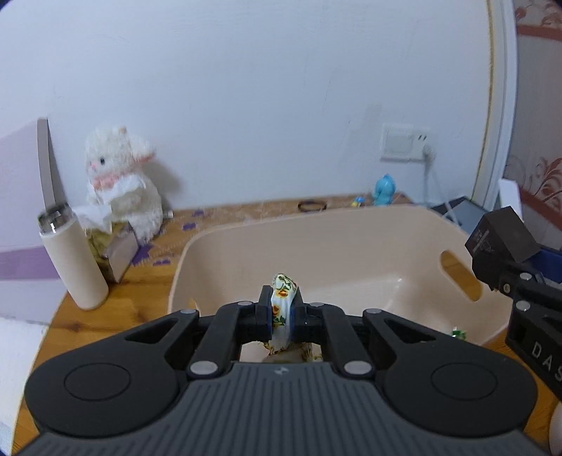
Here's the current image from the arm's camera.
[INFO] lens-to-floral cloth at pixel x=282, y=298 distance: 119 mm
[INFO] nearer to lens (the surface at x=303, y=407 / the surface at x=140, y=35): the surface at x=303, y=407
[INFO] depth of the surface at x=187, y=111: 460 mm
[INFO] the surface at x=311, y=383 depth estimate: 54 mm
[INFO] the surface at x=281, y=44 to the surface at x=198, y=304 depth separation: 177 mm
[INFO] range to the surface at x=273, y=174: 565 mm
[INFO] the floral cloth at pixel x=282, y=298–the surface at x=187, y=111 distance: 472 mm
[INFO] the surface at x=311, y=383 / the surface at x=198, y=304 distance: 211 mm
